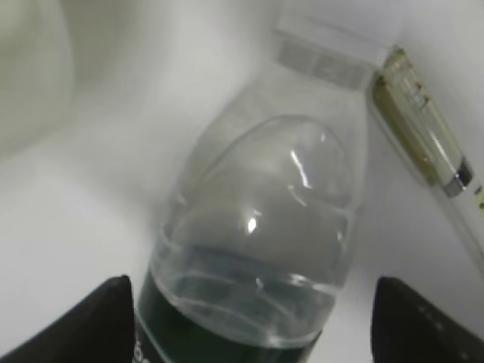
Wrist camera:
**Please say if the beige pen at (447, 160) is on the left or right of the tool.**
I'd say right.

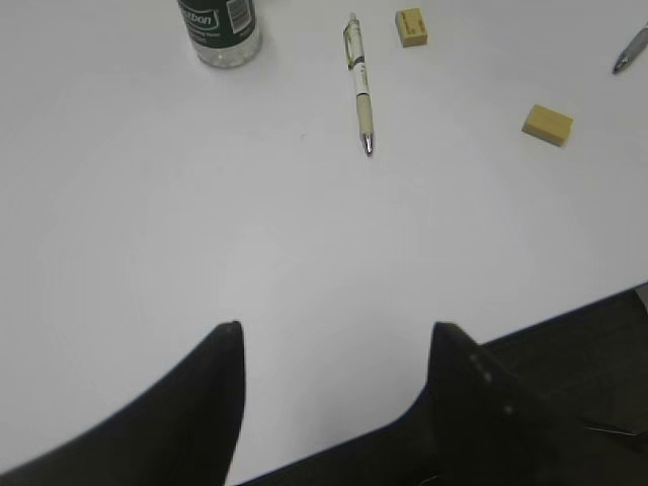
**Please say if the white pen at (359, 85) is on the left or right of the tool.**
I'd say right.

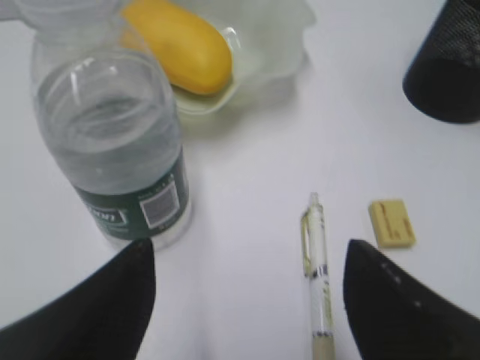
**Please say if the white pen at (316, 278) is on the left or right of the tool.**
I'd say right.

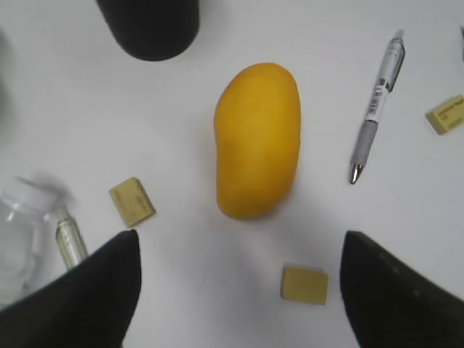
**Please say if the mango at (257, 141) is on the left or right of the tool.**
I'd say right.

